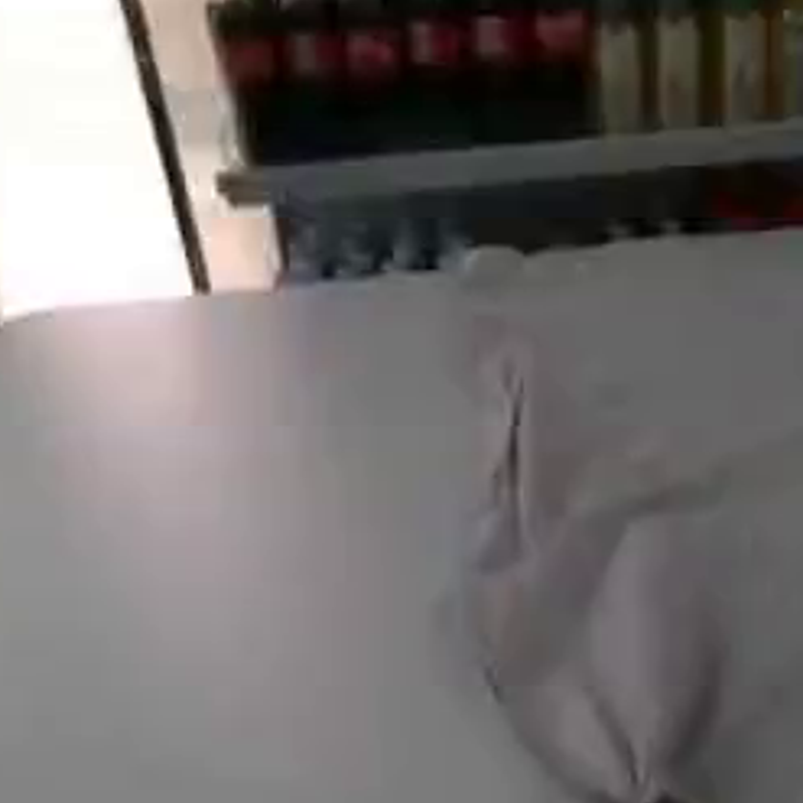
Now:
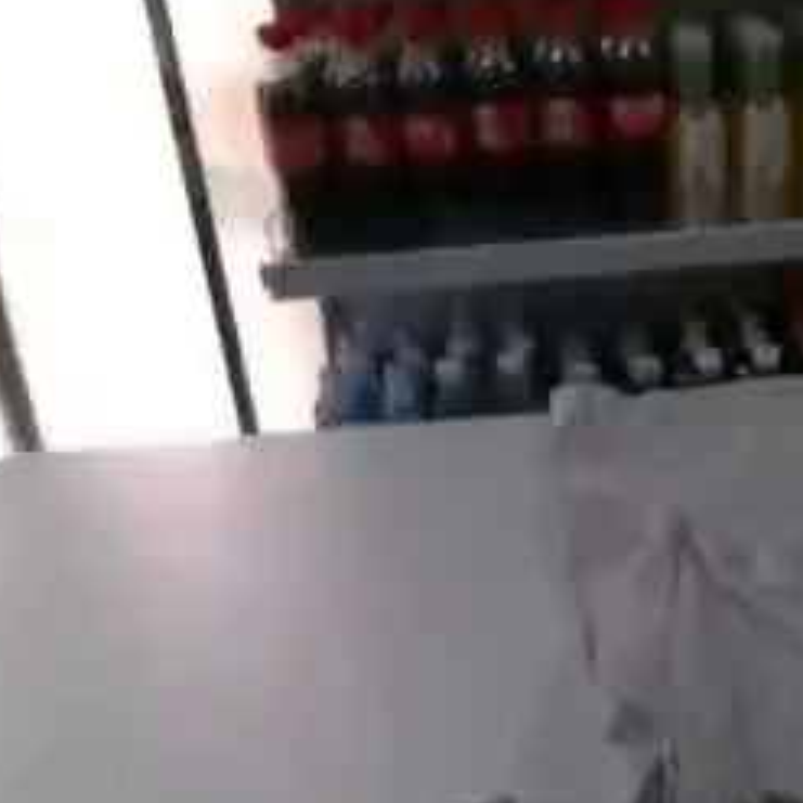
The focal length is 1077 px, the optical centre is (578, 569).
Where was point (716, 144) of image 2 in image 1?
[633, 57]
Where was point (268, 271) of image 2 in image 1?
[223, 180]
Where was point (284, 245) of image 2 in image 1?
[237, 156]
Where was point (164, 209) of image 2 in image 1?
[117, 127]
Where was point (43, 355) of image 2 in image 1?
[5, 272]
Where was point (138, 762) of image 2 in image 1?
[165, 475]
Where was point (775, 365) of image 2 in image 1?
hidden
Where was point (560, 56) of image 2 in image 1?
out of view
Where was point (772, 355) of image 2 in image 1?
hidden
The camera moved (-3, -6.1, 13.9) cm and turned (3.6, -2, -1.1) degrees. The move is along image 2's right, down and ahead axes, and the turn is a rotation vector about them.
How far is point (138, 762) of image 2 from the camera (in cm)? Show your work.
In image 1: (165, 475)
Lens distortion: small
Corrected for the turn = (165, 475) rotated by (-3.6, 2, 1.1) degrees = (210, 536)
Shift in y = 536 - 762 = -226 px
Pixels from centre = 536 - 569 = -33 px
Depth = (focal length × move down - pixels from centre × move ahead) / shift = (1077 × (-6.1) - (-33) × 13.9) / (-226) = (-6569.7 - (-458.7)) / (-226) = -6111 / (-226) = 27.0 cm
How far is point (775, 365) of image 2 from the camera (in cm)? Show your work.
In image 1: hidden, so can't triangulate
Estimated depth ≈ 122.7 cm
